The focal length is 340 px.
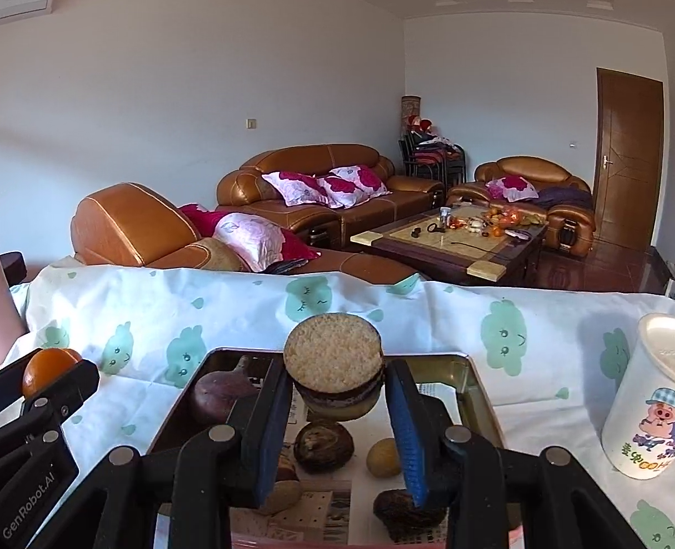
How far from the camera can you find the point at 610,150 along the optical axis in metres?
2.86

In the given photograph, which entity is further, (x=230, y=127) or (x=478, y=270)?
(x=230, y=127)

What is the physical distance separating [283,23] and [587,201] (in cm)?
344.0

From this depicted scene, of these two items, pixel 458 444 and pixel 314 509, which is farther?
pixel 314 509

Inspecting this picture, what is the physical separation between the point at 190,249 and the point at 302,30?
2.86 metres

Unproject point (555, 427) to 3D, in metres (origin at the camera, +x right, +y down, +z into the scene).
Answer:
(0.170, 0.118, 0.206)

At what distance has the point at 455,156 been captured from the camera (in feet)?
12.51

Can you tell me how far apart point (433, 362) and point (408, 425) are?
17.2 cm

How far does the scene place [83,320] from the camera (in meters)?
0.31

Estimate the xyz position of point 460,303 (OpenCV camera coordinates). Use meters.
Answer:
(0.108, 0.026, 0.286)

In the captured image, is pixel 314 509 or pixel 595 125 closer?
pixel 314 509

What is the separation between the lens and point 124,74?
5.685ft

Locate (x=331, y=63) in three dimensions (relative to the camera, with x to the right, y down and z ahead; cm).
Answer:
(-6.3, -226.0, 315.4)

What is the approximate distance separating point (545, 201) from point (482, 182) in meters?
0.79

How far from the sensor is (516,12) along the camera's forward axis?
9.455ft

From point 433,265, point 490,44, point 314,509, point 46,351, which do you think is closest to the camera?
point 46,351

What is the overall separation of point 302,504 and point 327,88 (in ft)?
12.11

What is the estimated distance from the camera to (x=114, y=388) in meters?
0.26

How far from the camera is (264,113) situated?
2735 mm

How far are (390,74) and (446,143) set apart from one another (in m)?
1.21

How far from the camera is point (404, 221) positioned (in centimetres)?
202.9

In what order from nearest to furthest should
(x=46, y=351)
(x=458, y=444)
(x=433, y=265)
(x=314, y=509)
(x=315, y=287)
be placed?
1. (x=458, y=444)
2. (x=46, y=351)
3. (x=314, y=509)
4. (x=315, y=287)
5. (x=433, y=265)

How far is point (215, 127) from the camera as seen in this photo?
242.6cm
